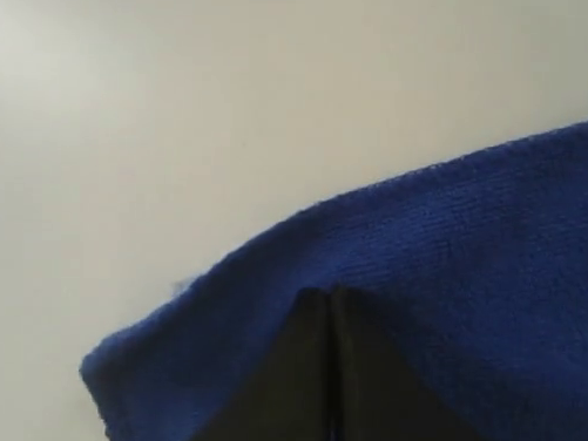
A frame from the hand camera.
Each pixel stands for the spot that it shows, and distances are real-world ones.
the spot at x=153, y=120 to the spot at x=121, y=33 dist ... 26mm
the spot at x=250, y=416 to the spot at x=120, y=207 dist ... 92mm
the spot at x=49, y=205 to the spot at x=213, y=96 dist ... 54mm
